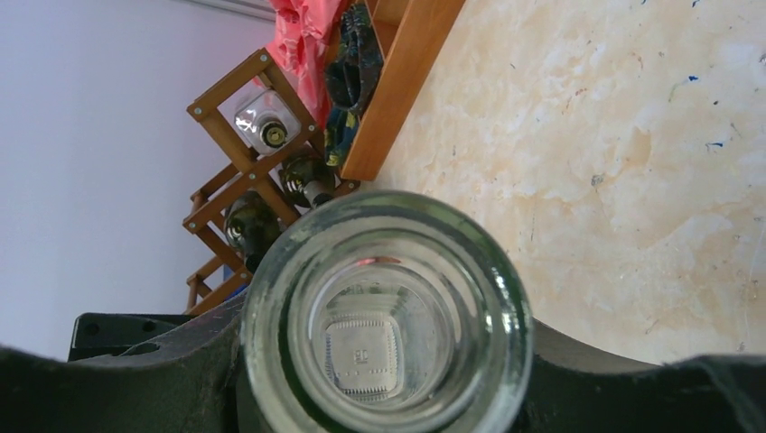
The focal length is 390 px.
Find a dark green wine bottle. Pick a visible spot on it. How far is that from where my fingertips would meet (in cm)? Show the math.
Where the fingertips would meet: at (372, 273), depth ~ 14.9 cm
Dark green wine bottle: at (251, 223), depth ~ 52.7 cm
Ahead = object depth - fingertip depth = 52.7 - 14.9 = 37.8 cm
Right of the fingertips ~ -17.4 cm
Down from the fingertips ~ -1.5 cm
Total distance = sqrt(ahead**2 + right**2 + down**2) = sqrt(37.8**2 + (-17.4)**2 + (-1.5)**2) = 41.6 cm
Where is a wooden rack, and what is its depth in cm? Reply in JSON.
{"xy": [206, 212], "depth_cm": 52.7}
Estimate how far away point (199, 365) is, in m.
0.064
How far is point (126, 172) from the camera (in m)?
0.733
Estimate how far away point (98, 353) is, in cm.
24.6
